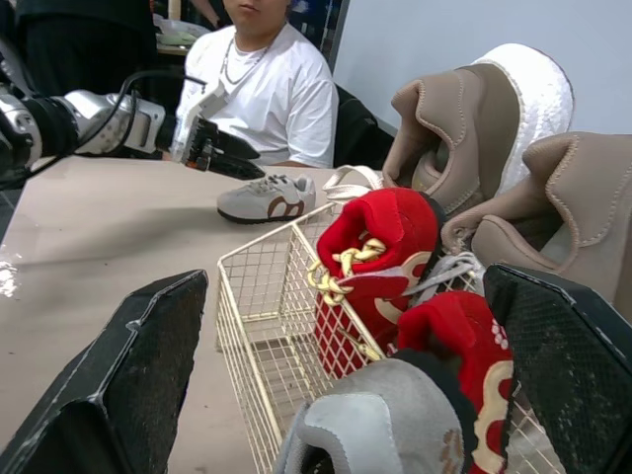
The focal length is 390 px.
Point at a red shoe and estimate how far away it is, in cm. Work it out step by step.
Position in the image: (457, 316)
Edges: (429, 300), (503, 430)
Size in the image = √((503 - 429)² + (430 - 300)²) = 150 px
Physical size ≈ 7.3 cm
Depth = focal length · physical size / size in the image = 390 · 7.3 / 150 = 19.0 cm
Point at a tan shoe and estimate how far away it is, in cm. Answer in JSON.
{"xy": [580, 180], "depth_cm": 16.8}
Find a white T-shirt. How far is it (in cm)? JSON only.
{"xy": [281, 108], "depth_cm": 90.4}
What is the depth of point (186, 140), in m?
0.450
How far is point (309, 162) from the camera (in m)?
0.931
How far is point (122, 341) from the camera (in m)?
0.064
